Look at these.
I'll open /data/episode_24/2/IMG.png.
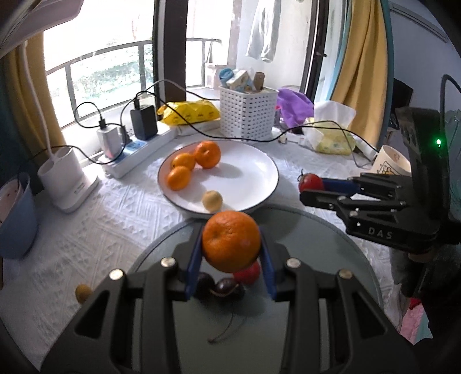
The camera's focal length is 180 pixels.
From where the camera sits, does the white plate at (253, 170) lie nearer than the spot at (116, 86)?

Yes

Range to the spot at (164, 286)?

6.2 cm

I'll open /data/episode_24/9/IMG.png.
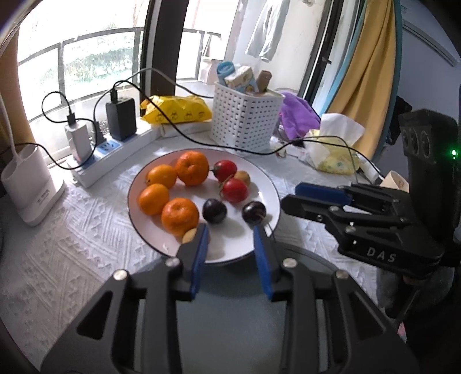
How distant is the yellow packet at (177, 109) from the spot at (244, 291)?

30.7 cm

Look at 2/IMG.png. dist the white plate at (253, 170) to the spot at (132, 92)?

183.1 cm

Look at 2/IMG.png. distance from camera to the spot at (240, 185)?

26.3 cm

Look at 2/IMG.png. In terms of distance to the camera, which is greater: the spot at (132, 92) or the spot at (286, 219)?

The spot at (132, 92)

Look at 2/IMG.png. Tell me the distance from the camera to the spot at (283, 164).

32.2 cm

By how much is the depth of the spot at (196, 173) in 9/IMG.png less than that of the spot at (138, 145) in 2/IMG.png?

9.4 cm

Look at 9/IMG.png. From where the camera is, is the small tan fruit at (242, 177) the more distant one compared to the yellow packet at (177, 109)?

No

